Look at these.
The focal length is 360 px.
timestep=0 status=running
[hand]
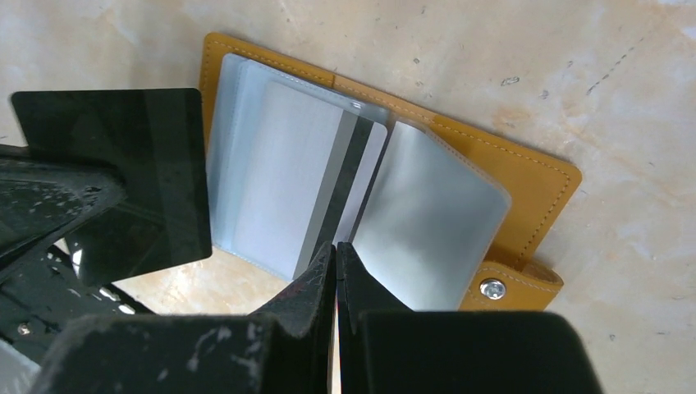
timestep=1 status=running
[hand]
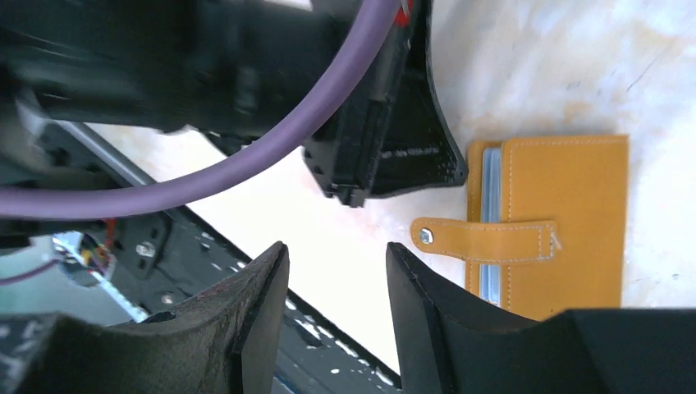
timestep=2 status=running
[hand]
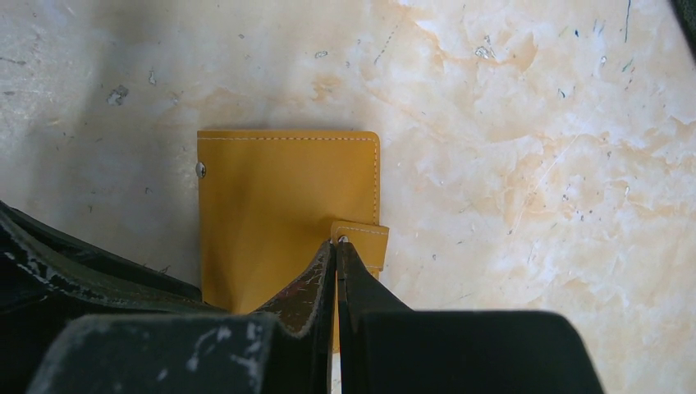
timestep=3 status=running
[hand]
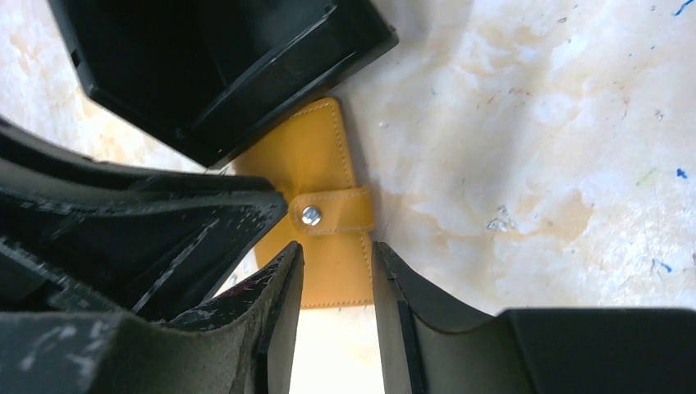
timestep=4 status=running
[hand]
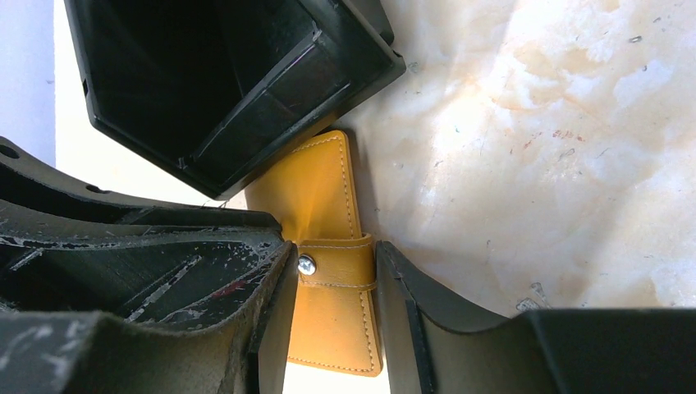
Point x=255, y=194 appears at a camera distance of 0.185 meters.
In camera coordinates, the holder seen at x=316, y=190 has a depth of 0.158 meters.
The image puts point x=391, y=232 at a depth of 0.150 meters.
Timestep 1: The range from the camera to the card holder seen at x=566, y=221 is 0.180 meters.
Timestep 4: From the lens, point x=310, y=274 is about 0.155 meters away.
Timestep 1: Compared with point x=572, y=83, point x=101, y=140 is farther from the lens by 0.152 meters.
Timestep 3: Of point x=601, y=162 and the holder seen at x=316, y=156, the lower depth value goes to point x=601, y=162.
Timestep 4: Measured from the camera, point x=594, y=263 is 0.104 meters away.
